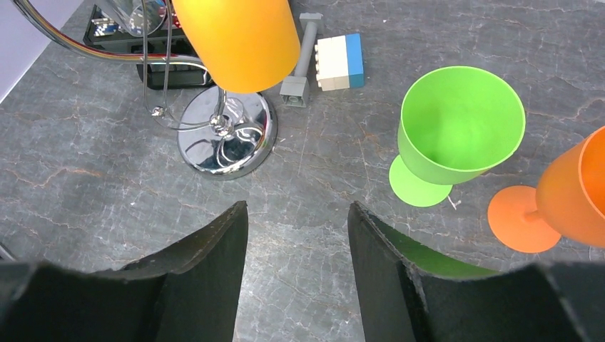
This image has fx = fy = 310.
Suppose the picture is reflected across a vertical line. Would the blue-and-white block at pixel 339,65 then sit to the left or right of the green goblet at pixel 461,132? Right.
Would it be wrong to deny that the green goblet at pixel 461,132 is to the left of the blue-and-white block at pixel 339,65, from the camera's perspective? No.
With y pointing up, when moving the mouse from the blue-and-white block at pixel 339,65 to the orange goblet at pixel 541,209, is the vertical offset negative or positive? Negative.
After mirroring the image left-to-right, on which side of the gripper, left or right, would the orange goblet at pixel 541,209 sit? Left.
